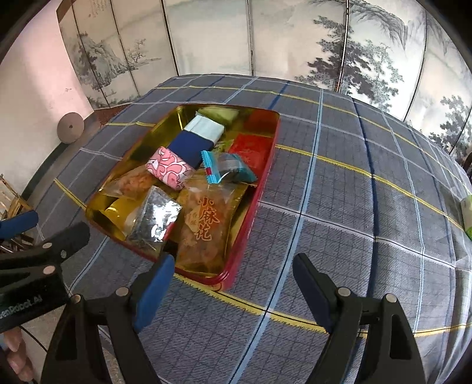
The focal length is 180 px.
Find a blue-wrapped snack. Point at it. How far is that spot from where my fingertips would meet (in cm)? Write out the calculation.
Where the fingertips would meet: pixel (233, 254), depth ≈ 12.9 cm
Blue-wrapped snack: pixel (221, 165), depth ≈ 17.5 cm
Forward = object depth - fingertip depth = 17.5 - 12.9 = 4.6 cm
Right of the fingertips ≈ -1.1 cm
Down from the fingertips ≈ -7.4 cm
Total distance = √(forward² + right² + down²) = √(4.6² + (-1.1)² + (-7.4)²) = 8.8 cm
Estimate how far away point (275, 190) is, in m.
0.21
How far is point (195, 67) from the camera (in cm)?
89.0
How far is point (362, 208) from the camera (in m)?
0.19
